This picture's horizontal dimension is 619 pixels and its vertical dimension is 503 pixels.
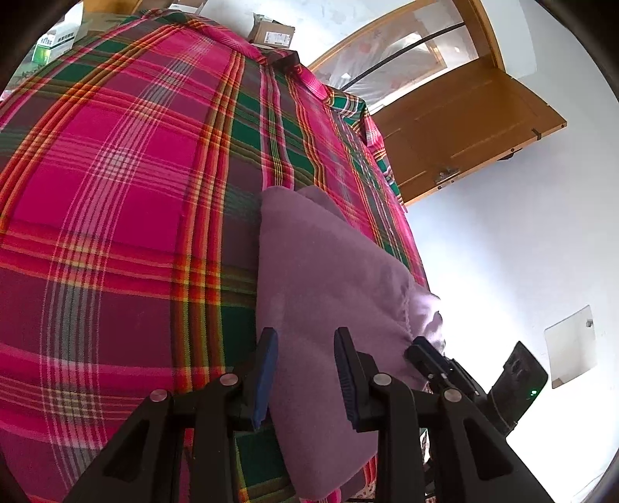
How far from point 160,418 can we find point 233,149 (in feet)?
0.677

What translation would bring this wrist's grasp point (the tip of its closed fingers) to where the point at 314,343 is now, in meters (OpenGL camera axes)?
(0.005, -0.010, -0.013)

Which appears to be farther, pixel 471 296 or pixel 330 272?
pixel 471 296

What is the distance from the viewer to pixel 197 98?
172mm

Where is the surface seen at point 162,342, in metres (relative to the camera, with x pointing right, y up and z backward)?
(-0.071, -0.035, -0.098)

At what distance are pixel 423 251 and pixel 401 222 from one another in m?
1.104

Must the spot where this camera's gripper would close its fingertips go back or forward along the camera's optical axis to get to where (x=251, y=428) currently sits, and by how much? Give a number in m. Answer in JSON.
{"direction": "back", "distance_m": 0.067}

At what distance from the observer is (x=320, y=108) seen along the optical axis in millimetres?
457

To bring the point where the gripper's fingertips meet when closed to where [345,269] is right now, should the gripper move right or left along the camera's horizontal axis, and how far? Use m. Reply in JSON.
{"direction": "right", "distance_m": 0.028}

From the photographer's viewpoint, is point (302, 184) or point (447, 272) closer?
point (302, 184)

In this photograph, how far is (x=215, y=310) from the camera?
5.00 inches

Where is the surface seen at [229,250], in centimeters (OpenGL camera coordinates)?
(-5.1, 1.4, -15.0)

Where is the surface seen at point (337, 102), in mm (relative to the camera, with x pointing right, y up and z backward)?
(78, 432, -492)

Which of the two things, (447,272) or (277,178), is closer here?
(277,178)

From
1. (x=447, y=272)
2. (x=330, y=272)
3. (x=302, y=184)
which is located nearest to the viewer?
(x=330, y=272)

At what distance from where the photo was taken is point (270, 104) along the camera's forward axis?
0.278 m

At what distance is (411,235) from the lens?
1.877ft

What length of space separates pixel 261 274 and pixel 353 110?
0.598 meters

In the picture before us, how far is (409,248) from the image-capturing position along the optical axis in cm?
49.4

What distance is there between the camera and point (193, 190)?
14.2 centimetres

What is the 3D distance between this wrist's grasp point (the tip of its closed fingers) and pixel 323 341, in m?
0.023

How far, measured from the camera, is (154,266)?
108mm

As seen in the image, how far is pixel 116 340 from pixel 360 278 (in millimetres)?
171

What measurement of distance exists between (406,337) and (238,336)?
17.4cm

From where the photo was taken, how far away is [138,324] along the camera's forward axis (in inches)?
3.61

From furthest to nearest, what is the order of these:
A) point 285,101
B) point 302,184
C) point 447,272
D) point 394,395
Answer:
1. point 447,272
2. point 285,101
3. point 302,184
4. point 394,395

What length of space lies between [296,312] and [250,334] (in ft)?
0.102
